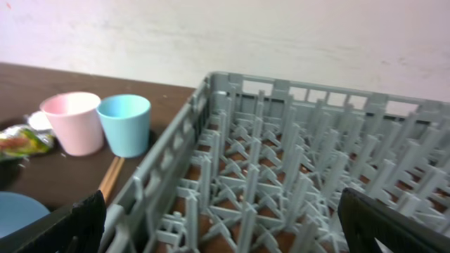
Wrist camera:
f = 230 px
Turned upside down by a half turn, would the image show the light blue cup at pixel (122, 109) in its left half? No
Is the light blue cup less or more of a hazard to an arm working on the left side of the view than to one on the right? More
